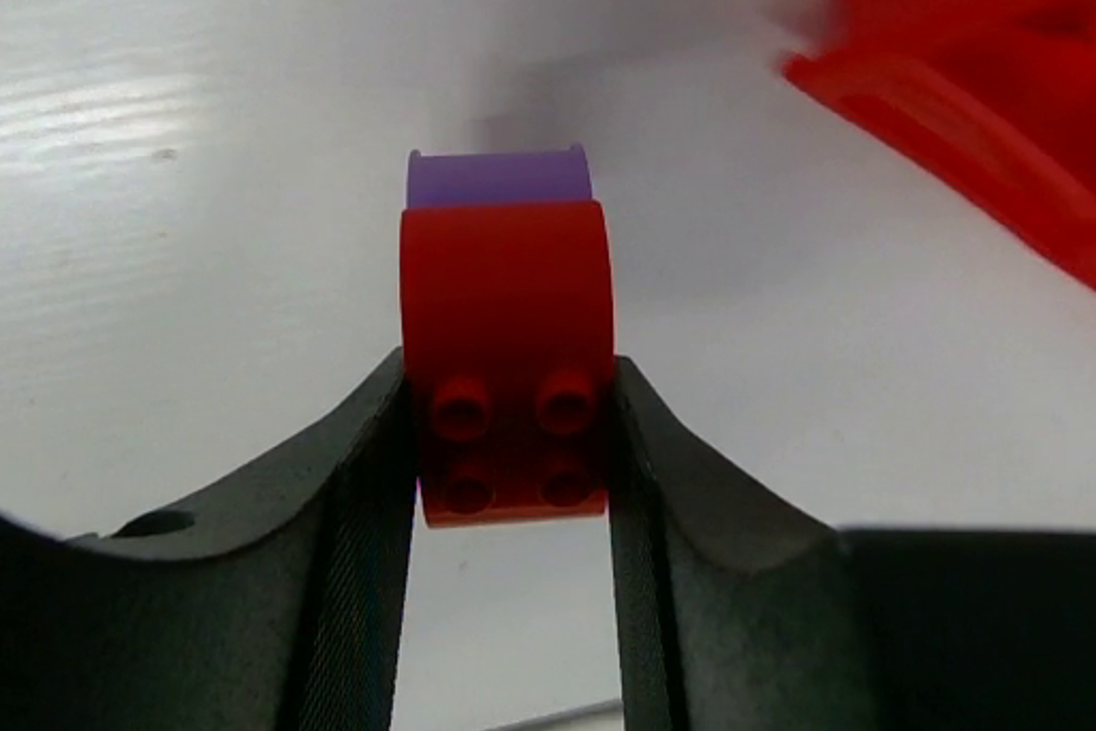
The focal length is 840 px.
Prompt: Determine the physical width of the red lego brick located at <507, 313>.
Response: 1.3 inches

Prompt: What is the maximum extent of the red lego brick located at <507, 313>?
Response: 2.1 inches

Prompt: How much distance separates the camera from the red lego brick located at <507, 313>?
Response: 5.2 inches

